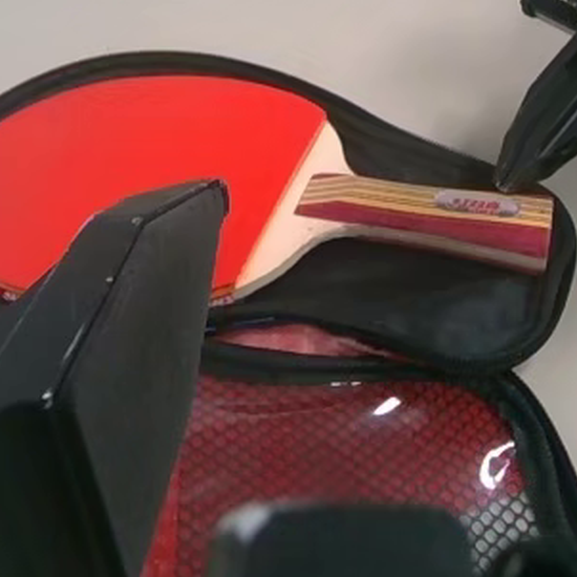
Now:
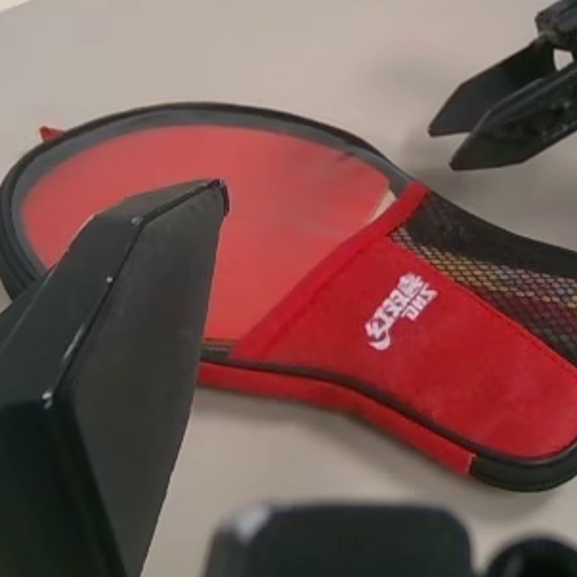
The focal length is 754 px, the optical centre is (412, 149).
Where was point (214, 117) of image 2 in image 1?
[142, 65]
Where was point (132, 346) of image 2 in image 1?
on the gripper
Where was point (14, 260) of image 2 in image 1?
out of view
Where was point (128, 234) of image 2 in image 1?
on the gripper
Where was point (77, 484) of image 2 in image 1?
on the gripper
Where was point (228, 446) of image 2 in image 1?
hidden
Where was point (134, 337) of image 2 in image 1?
on the gripper
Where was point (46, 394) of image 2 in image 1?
on the gripper
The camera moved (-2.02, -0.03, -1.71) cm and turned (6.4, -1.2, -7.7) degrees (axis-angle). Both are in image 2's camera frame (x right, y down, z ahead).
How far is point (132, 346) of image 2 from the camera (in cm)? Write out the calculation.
Same point in image 1: it moves with the camera, so can't triangulate
Depth by eye ≈ 7.0 cm
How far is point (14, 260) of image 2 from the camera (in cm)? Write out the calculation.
Same point in image 1: out of view, so can't triangulate
Depth by eye ≈ 29.6 cm
